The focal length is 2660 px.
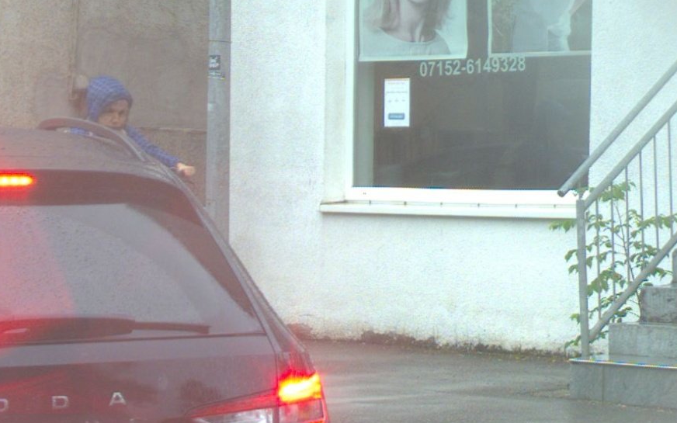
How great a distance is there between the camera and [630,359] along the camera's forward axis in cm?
1341

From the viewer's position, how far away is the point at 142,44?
20.4 m

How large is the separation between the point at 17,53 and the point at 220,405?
46.1ft

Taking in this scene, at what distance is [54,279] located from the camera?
5508 mm

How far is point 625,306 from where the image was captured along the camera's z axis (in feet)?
50.2

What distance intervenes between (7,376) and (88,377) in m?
0.17

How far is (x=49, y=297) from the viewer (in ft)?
17.9

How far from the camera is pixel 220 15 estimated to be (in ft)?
69.1

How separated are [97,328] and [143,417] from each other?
208 mm

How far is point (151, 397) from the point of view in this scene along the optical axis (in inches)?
216

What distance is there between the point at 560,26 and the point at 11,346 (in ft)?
35.3

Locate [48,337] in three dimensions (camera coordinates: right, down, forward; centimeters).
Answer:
(-59, 25, 545)

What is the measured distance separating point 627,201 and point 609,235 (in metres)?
1.30

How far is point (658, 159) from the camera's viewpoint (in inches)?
594

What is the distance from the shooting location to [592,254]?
609 inches

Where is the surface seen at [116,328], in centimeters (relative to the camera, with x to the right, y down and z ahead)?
(-46, 24, 556)

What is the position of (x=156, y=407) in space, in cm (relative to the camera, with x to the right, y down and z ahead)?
(-38, 41, 558)

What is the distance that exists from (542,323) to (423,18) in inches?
87.0
